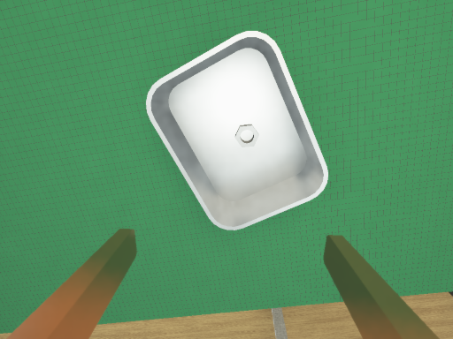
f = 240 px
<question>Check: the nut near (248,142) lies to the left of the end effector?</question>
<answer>no</answer>
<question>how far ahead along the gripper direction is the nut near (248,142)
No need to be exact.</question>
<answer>about 11 inches</answer>
